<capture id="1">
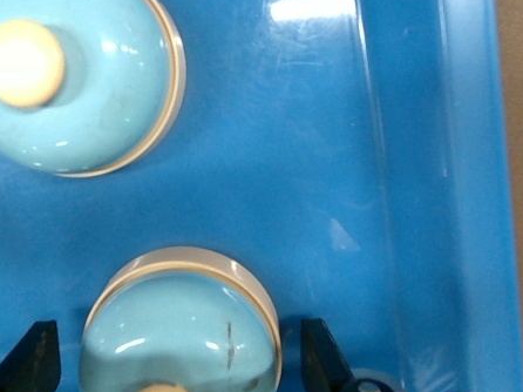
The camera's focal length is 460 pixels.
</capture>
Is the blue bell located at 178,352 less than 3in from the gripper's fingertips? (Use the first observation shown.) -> Yes.
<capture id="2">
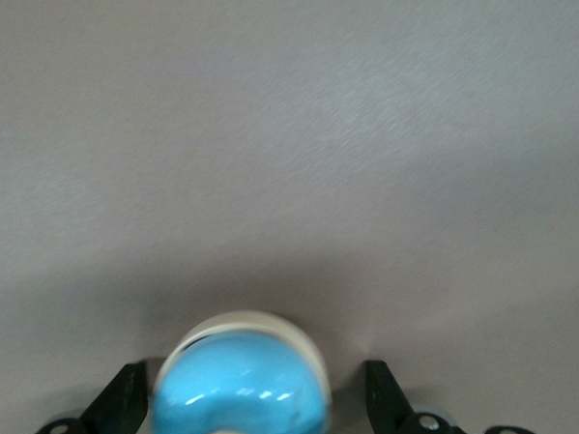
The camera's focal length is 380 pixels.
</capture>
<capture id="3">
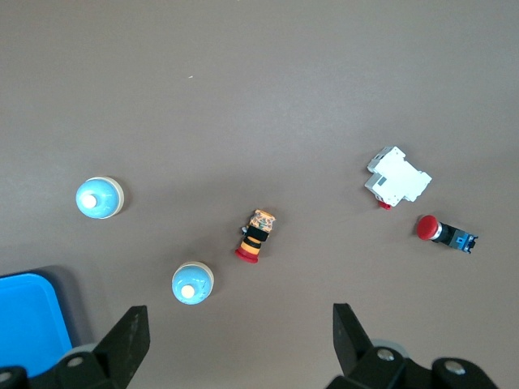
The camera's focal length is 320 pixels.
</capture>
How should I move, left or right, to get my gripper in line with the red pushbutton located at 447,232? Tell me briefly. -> right
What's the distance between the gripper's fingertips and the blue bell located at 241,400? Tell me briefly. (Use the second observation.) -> 2.2in in a straight line.
